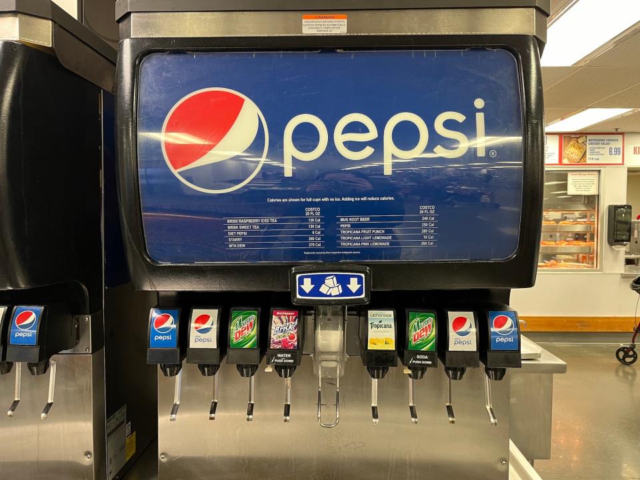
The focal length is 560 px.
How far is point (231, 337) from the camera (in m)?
0.984
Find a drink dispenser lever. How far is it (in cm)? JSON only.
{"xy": [330, 355], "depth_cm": 101.2}
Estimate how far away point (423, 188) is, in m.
0.953
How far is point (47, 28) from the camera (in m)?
0.982
